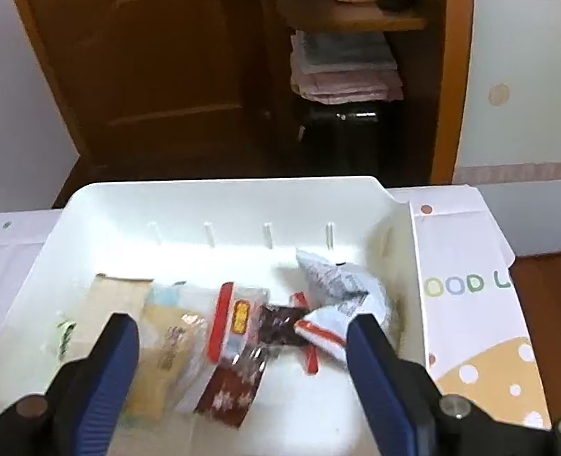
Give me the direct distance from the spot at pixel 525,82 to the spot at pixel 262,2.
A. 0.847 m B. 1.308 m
A.
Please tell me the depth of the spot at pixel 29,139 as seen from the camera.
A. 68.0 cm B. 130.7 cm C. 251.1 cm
B.
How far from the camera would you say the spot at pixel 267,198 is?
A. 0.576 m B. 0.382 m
B.
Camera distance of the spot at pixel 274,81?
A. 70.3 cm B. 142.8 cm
B.
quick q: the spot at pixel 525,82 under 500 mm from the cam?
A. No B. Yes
A.
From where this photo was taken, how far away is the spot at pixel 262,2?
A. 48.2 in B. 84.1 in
A.
